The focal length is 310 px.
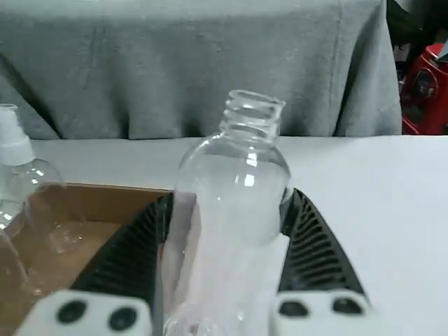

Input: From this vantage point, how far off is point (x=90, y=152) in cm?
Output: 42.8 centimeters
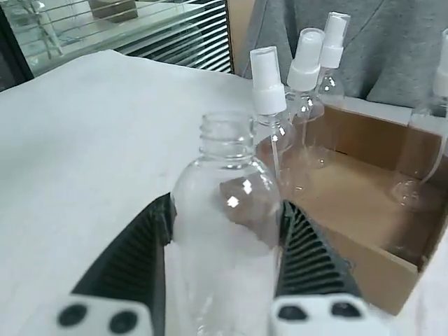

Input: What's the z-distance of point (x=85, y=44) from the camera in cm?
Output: 72.8 centimeters
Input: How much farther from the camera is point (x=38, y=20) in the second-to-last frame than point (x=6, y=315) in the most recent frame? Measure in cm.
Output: 7.3 centimeters
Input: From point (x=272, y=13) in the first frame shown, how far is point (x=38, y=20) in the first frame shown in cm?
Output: 23.3 centimeters
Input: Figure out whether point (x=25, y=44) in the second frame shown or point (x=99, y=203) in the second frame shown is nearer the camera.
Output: point (x=99, y=203) in the second frame shown
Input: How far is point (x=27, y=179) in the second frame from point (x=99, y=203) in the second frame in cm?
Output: 11.8 centimeters
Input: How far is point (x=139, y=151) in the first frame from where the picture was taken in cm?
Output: 43.6 centimeters
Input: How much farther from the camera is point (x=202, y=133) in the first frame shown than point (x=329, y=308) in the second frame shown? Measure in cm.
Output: 34.1 centimeters
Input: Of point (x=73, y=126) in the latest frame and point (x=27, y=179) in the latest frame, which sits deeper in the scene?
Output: point (x=73, y=126) in the latest frame
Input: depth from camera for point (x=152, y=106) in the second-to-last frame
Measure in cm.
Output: 37.9 centimeters
